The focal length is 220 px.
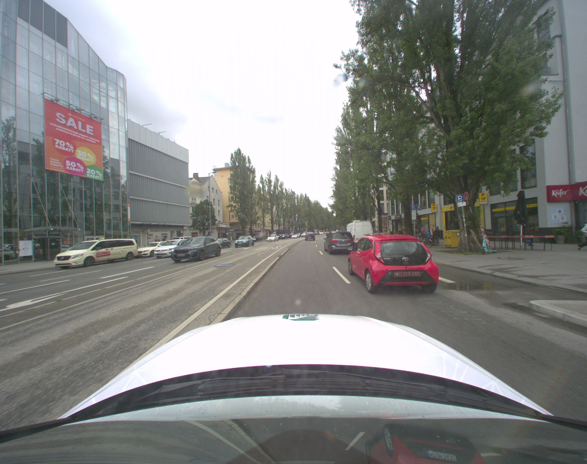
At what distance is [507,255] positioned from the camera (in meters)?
10.8

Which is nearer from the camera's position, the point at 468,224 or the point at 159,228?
the point at 468,224

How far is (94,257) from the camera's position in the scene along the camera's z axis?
51.1ft

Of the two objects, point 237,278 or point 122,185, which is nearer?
point 237,278

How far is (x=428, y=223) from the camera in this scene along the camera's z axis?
32906mm

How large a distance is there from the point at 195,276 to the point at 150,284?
1302 millimetres

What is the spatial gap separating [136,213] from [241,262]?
33.9m

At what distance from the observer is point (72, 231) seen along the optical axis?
74.6 ft

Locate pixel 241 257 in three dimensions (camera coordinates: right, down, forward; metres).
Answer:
(-3.42, 1.62, 13.36)

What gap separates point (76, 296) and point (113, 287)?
0.76 meters

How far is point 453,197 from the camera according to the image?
46.8ft

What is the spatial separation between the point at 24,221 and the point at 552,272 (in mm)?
39121

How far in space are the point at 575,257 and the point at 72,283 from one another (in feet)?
66.6

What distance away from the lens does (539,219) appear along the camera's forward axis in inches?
661

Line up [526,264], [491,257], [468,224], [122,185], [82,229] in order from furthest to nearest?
1. [122,185]
2. [82,229]
3. [468,224]
4. [491,257]
5. [526,264]

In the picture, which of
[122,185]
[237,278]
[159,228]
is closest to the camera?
[237,278]

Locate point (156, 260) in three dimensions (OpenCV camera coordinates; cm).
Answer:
(-1078, 223, 1677)

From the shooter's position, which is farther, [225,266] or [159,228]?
[159,228]

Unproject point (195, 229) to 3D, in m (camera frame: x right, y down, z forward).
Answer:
(-27.75, -0.27, 59.71)

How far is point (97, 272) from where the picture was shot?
36.3ft

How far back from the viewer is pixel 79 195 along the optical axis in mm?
25050

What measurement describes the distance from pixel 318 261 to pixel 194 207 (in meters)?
52.2

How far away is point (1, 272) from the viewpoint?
1367 cm
